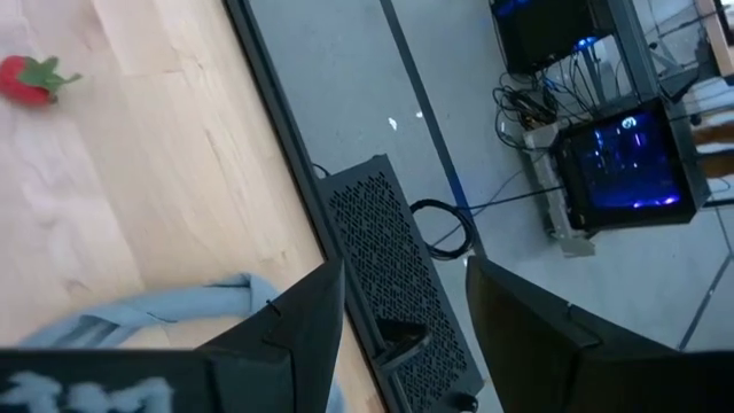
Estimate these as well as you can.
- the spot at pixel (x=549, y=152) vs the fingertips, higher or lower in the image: Higher
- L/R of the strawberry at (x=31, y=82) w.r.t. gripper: Left
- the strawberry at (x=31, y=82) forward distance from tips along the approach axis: 0.18 m
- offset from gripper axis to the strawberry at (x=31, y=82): Left by 0.25 m / up by 0.05 m
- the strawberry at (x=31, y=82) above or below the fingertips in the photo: Above
